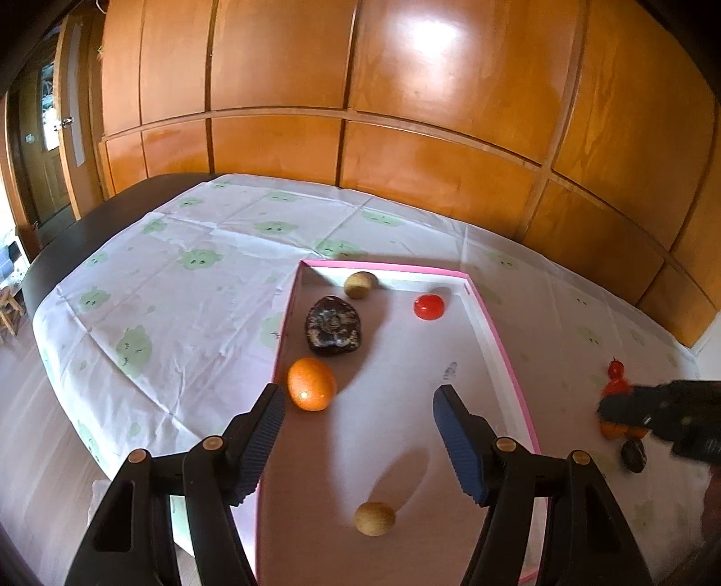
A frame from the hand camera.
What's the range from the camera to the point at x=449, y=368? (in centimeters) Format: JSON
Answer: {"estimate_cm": 23.8}
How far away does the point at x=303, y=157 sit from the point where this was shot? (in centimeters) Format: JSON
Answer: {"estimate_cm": 52.3}
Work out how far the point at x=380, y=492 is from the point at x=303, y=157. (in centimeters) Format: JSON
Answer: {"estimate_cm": 60.1}
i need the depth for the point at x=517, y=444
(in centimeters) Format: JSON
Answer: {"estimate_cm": 6.9}
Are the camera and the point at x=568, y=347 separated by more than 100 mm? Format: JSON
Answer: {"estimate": true}
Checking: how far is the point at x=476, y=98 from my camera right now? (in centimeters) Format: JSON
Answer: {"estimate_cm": 33.5}
